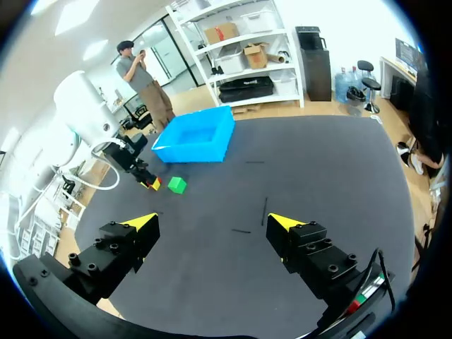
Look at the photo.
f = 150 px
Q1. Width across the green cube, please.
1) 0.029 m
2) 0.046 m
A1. 2) 0.046 m

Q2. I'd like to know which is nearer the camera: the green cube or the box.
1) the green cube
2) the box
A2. 1) the green cube

